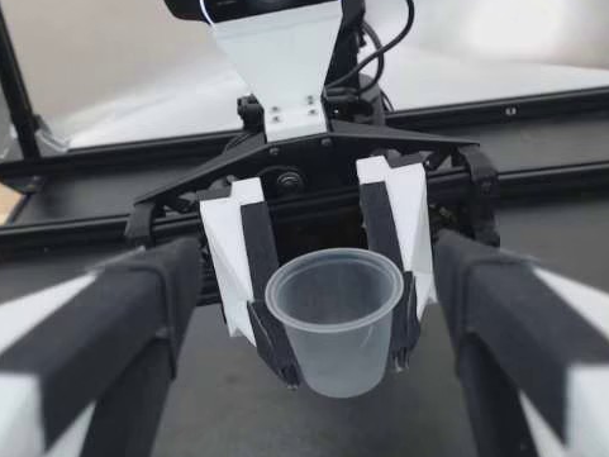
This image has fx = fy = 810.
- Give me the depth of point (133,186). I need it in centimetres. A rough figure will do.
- Roughly 84 centimetres.
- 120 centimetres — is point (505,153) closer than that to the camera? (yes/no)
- Yes.
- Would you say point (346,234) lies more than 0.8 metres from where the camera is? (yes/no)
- No.
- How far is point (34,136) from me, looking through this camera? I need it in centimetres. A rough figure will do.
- Roughly 89 centimetres.
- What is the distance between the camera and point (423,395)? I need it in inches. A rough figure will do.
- Roughly 20 inches.
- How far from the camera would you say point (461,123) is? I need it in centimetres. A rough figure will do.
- Roughly 89 centimetres.
